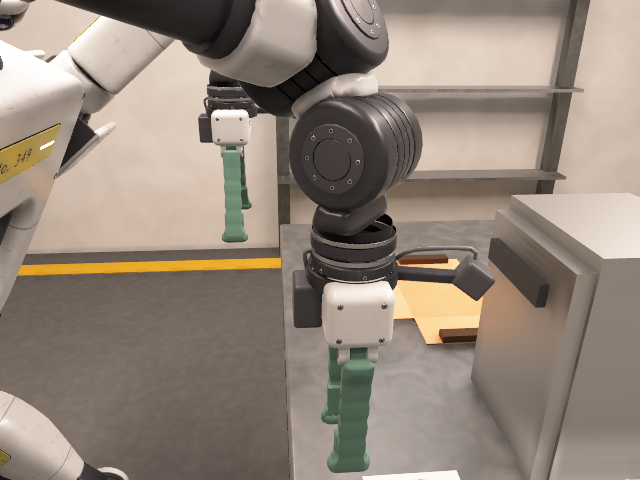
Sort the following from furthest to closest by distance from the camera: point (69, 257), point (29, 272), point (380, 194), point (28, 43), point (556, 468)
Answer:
point (69, 257) > point (29, 272) > point (28, 43) > point (556, 468) > point (380, 194)

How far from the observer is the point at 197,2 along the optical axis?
254 millimetres

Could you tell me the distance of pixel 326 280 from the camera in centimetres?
35.5

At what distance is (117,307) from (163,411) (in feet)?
3.150

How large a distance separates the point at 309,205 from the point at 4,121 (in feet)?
9.630

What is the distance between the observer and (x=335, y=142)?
31.2 cm

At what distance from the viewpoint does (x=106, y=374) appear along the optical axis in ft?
7.424

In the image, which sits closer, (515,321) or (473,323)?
(515,321)

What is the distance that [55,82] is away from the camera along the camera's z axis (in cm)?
72.7

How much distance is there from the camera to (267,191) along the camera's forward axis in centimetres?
343.7

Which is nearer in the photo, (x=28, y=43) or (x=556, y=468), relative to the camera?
(x=556, y=468)

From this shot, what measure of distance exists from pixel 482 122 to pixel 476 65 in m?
0.373

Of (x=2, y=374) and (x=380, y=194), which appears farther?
(x=2, y=374)

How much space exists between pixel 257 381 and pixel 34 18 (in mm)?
2453

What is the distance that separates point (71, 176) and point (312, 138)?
3394mm

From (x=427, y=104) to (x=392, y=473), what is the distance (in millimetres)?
2965

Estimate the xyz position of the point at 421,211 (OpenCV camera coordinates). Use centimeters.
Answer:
(72.4, -20.3, 359.3)

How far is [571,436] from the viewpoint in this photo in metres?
0.617

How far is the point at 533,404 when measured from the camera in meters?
0.634

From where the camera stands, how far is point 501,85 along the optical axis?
3299mm

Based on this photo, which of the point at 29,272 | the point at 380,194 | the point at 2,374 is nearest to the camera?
the point at 380,194

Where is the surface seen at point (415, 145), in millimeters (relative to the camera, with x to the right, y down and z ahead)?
(65, -65, 344)

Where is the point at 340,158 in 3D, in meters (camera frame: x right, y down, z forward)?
(0.013, -0.051, 0.313)
